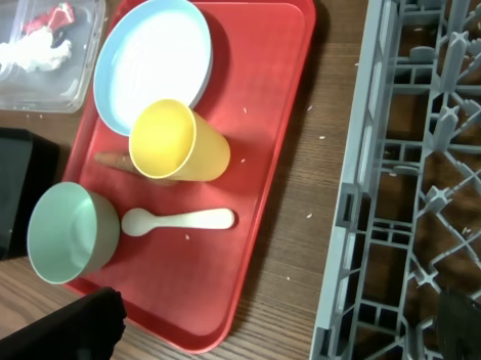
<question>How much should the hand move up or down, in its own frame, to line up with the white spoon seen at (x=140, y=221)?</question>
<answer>5.2 inches down</answer>
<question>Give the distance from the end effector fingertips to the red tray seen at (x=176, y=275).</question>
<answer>roughly 12.1 inches</answer>
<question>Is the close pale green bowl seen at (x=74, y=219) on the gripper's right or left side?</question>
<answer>left</answer>
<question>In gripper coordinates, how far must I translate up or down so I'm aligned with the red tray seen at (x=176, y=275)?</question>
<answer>7.0 inches down</answer>
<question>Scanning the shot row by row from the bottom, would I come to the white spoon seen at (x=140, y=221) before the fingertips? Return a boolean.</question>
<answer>false</answer>
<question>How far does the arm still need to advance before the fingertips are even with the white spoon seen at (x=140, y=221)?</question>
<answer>roughly 10.4 inches</answer>
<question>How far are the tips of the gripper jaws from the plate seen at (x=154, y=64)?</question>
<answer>roughly 16.4 inches</answer>
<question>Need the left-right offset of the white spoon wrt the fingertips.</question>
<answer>6.4 inches left</answer>
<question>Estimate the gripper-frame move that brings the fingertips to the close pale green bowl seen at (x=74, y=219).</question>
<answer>10.6 inches left / 6.0 inches down / 11.8 inches forward</answer>
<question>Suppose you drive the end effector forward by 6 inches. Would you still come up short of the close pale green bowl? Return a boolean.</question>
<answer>true</answer>
